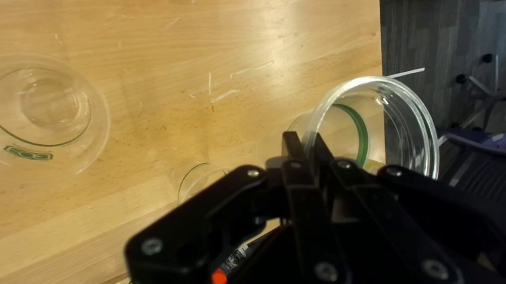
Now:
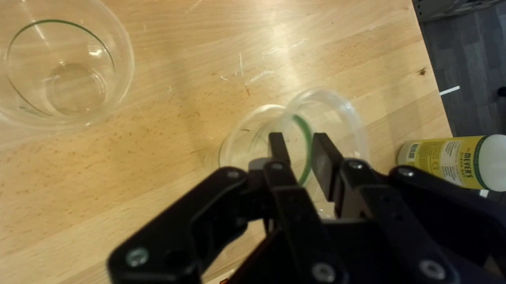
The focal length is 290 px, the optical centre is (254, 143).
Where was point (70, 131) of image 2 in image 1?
[44, 141]
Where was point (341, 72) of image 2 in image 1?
[301, 93]
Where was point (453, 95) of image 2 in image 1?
[417, 76]
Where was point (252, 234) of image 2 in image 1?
hidden
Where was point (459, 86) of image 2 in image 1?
[424, 68]
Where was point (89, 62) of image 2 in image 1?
[62, 79]
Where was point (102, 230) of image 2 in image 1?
[72, 223]
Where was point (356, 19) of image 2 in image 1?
[324, 43]
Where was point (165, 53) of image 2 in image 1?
[138, 71]
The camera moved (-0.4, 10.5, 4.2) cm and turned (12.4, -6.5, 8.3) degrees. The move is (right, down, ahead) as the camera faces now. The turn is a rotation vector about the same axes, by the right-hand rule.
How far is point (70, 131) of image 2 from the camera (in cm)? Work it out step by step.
Same point in image 1: (44, 141)
Lens distortion: small
Without the rotation = (44, 141) rotated by (-12.4, 6.5, -8.3) degrees = (91, 230)
Disparity in y = 230 - 131 = 99 px
Pixels from centre = 230 - 143 = 87 px
Depth = (focal length · move down - pixels from centre · move ahead) / disparity = (290 · 10.5 - 87 · 4.2) / 99 = (3045 - 365.4) / 99 = 2679.6 / 99 = 27.1 cm
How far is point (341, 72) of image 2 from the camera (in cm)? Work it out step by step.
Same point in image 1: (301, 93)
Lens distortion: small
Without the rotation = (301, 93) rotated by (-12.4, 6.5, -8.3) degrees = (331, 147)
Disparity in y = 147 - 72 = 75 px
Pixels from centre = 147 - 143 = 4 px
Depth = (focal length · move down - pixels from centre · move ahead) / disparity = (290 · 10.5 - 4 · 4.2) / 75 = (3045 - 16.8) / 75 = 3028.2 / 75 = 40.4 cm
